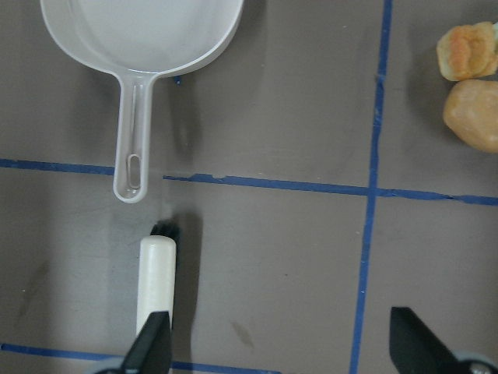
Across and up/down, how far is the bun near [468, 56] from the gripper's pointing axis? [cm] Right: 21.4 cm and up: 16.9 cm
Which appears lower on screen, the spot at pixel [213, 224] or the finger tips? The finger tips
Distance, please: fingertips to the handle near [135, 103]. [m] Roughly 0.282 m
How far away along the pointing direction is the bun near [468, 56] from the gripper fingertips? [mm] Roughly 237 mm
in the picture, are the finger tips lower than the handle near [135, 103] Yes
